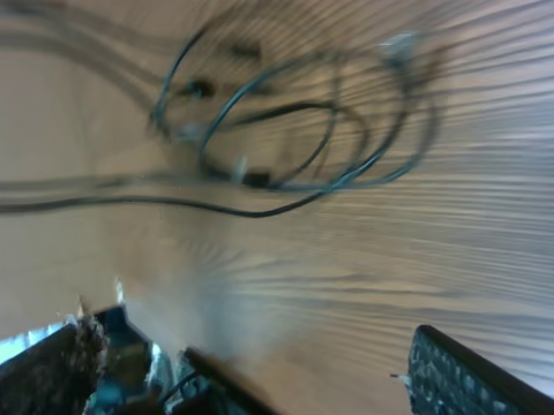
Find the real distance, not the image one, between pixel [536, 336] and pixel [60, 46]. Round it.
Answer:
The straight-line distance between pixel [536, 336] and pixel [60, 46] is 1.09 meters.
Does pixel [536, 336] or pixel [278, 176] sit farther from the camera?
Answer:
Of the pair pixel [536, 336] and pixel [278, 176], the one farther out is pixel [278, 176].
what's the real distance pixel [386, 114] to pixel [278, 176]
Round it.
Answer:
Pixel [386, 114] and pixel [278, 176] are 0.13 meters apart.
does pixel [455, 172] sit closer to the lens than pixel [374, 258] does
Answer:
yes
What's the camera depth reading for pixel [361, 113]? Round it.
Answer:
The z-distance from the camera to pixel [361, 113] is 0.27 meters.
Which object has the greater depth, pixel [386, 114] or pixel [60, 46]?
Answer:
Checking pixel [386, 114] against pixel [60, 46], the farther from the camera turns out to be pixel [60, 46].
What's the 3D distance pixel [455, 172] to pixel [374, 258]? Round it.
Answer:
The distance separating pixel [455, 172] and pixel [374, 258] is roughly 0.09 meters.
